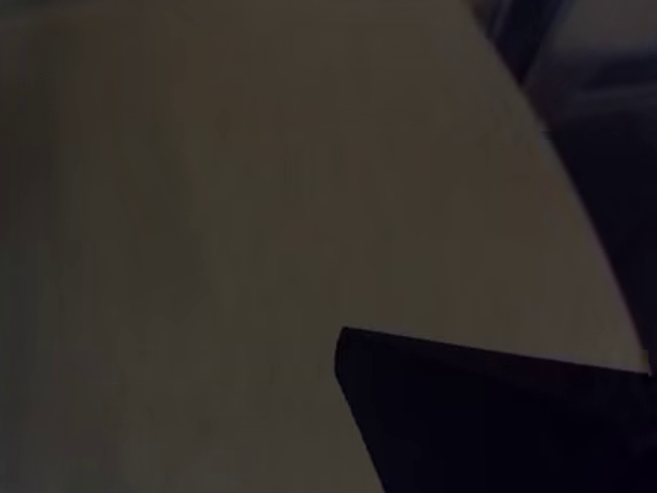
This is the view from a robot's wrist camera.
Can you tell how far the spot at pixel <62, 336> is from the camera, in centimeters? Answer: 27.1 cm.
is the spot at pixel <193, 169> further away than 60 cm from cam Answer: No.
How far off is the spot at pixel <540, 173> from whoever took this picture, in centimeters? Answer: 37.0 cm.
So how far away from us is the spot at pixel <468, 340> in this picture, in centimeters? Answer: 31.0 cm.
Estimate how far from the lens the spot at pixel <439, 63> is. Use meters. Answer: 0.401 m.
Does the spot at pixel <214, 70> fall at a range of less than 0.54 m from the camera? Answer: Yes.
